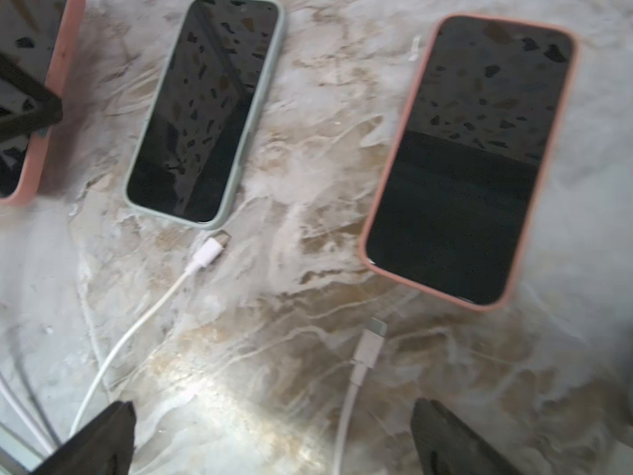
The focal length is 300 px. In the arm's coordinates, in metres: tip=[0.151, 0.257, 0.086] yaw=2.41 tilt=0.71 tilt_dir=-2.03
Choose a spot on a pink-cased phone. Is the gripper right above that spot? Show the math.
Pink-cased phone: pixel (500, 303)
Going straight down, the gripper lands at: (309, 374)
Error right in the image ≈ 0.094 m
Error up in the image ≈ 0.036 m
Image right, in the arm's axes = (cos(yaw), sin(yaw)) = (cos(2.41), sin(2.41)) = (-0.744, 0.668)
Image up, in the arm's axes = (-sin(yaw), cos(yaw)) = (-0.668, -0.744)
Move = error right × image right + error up × image up = 0.094 × (-0.744, 0.668) + 0.036 × (-0.668, -0.744) = (-0.094, 0.036) m
Target = tip + move = (0.151, 0.257) + (-0.094, 0.036) = (0.057, 0.293) m
Length of the move = √((-0.094)² + 0.036²) = 0.101 m
Lined up (within 0.02 m)? 0.101 ≥ 0.02, so no
